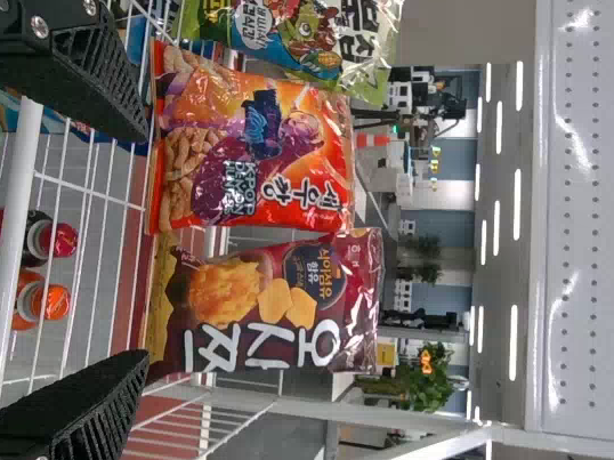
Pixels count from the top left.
- For this image, determine the depth of the spot at pixel (392,398).
[1] 6.40 m [2] 12.05 m [3] 3.40 m
- 1
- Is the spot at pixel (58,335) nearer the camera than the spot at pixel (63,7), or is it the reverse?
[1] the spot at pixel (63,7) [2] the spot at pixel (58,335)
- 1
- What's the depth of the spot at pixel (582,61) in this frame?
[1] 1.16 m [2] 0.27 m [3] 0.44 m [4] 0.71 m
- 3
- Compute the depth of the spot at pixel (556,194) in camera coordinates.
[1] 0.84 m [2] 0.43 m
- 2
- Compute the norm of the vector from the spot at pixel (83,382) to the spot at pixel (58,335).
[1] 0.30 m [2] 0.48 m
- 2
- What's the camera's distance to the spot at pixel (83,382)?
[1] 0.04 m [2] 0.07 m [3] 0.12 m
- 3
- Less than 0.2 m from the camera: is that where the spot at pixel (306,358) is?
[1] Yes [2] No
- 2
- Give an estimate of the distance between the spot at pixel (556,194) and the spot at pixel (392,398).
[1] 12.47 m [2] 6.55 m
- 2
